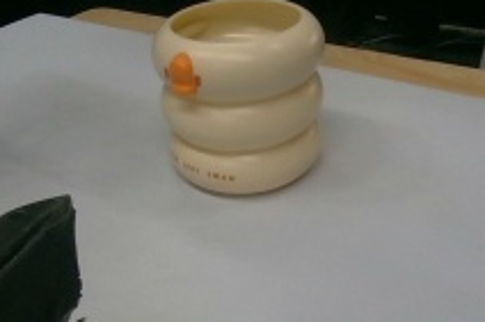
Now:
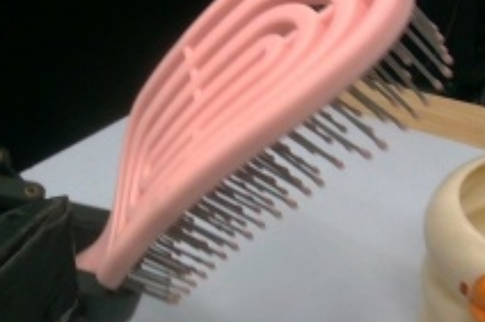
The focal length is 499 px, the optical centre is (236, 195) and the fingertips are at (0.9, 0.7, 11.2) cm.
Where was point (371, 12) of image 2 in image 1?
out of view
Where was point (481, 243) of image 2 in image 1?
[179, 40]
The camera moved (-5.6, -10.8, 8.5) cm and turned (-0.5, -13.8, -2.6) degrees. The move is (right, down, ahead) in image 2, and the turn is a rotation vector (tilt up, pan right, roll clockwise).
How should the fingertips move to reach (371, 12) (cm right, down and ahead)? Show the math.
In image 1: out of view, so can't triangulate
Estimated depth ≈ 9.8 cm
Right of the camera = (x - centre x) · depth / focal length = (371 - 236) · 9.8 / 499 = 2.7 cm
Down from the camera = (y - centre y) · depth / focal length = (12 - 195) · 9.8 / 499 = -3.6 cm
Offset = (right, down, depth) - fingertips = (2.7, -3.6, 9.8) - (0.9, 0.7, 11.2) = (1.8, -4.3, -1.4) cm
Would the fingertips close on that exact spot? no
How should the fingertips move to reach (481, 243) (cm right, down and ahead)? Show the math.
In image 1: (179, 40)
Lens distortion: small
Without the rotation = (179, 40) rotated by (0.5, 13.8, 2.6) degrees = (307, 35)
Disparity in y = 35 - 243 = -208 px
Pixels from centre = 35 - 195 = -160 px
Depth = (focal length · move down - pixels from centre · move ahead) / disparity = (499 · (-10.8) - (-160) · 8.5) / (-208) = (-5389.2 - (-1360)) / (-208) = -4029.2 / (-208) = 19.4 cm
Right of the camera = (x - centre x) · depth / focal length = (481 - 236) · 19.4 / 499 = 9.5 cm
Down from the camera = (y - centre y) · depth / focal length = (243 - 195) · 19.4 / 499 = 1.9 cm
Offset = (right, down, depth) - fingertips = (9.5, 1.9, 19.4) - (0.9, 0.7, 11.2) = (8.6, 1.2, 8.2) cm
Would the fingertips close on that exact spot? no
